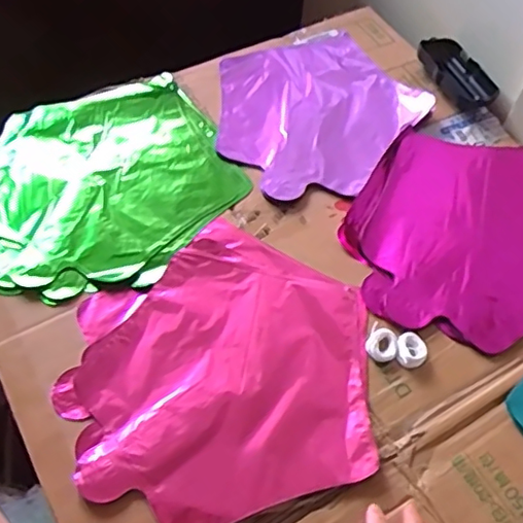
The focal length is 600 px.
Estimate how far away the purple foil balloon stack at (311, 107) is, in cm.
65.9
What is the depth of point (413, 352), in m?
0.506
